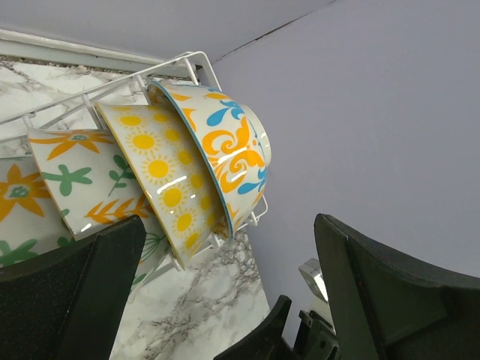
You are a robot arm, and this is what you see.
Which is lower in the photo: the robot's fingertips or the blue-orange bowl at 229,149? In the photo, the robot's fingertips appear lower than the blue-orange bowl at 229,149.
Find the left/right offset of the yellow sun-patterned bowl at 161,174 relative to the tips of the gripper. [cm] About 3.4 centimetres to the left.
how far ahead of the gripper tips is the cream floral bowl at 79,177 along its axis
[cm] The cream floral bowl at 79,177 is 1.1 centimetres ahead.
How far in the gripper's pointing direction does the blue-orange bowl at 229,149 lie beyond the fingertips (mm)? The blue-orange bowl at 229,149 is 40 millimetres ahead.
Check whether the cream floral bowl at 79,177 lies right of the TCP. nope
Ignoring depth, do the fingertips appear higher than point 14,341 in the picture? Yep.
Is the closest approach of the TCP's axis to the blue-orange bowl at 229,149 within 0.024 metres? yep
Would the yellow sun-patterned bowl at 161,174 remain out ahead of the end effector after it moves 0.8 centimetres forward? yep
